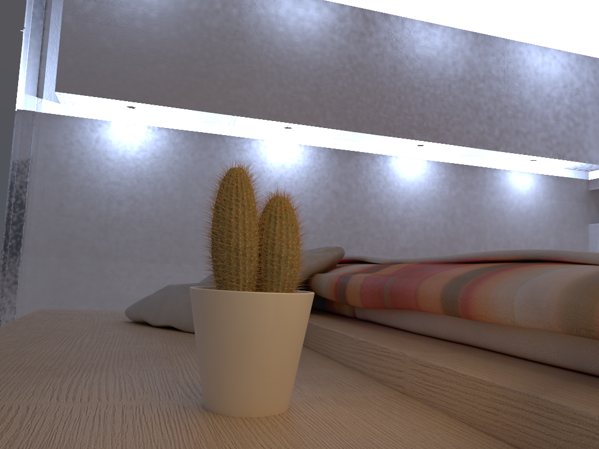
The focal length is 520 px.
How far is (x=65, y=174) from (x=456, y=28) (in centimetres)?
273

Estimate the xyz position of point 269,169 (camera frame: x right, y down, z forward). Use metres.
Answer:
(-0.19, -0.35, 3.35)

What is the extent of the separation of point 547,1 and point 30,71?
3.34 meters

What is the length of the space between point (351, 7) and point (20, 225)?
7.91ft

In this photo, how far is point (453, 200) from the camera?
3.74 metres

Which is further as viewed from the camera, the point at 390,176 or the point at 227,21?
the point at 390,176

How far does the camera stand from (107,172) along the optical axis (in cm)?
306

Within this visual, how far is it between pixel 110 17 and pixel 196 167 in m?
0.97

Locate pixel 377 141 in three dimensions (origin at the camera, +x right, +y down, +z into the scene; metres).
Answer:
(0.53, -0.56, 3.52)

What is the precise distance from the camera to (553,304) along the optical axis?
570 mm

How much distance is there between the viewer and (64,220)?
2968mm

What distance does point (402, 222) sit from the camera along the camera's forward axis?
11.8ft

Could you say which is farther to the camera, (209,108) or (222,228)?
(209,108)

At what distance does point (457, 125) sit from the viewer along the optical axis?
354 centimetres

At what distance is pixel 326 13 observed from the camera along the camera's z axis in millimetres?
3313

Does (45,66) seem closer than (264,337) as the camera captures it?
No

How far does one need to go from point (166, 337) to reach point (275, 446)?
2.40 feet

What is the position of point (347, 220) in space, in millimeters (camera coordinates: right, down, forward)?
(320, -29, 3487)

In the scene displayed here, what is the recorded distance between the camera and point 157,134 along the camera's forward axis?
316cm

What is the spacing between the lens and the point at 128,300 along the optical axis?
9.97 ft

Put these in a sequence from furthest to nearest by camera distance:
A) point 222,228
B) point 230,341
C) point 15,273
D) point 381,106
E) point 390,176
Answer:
point 390,176 → point 381,106 → point 15,273 → point 222,228 → point 230,341

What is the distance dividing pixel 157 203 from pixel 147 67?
2.59 feet

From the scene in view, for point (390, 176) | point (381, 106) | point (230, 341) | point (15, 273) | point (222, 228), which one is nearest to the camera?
point (230, 341)
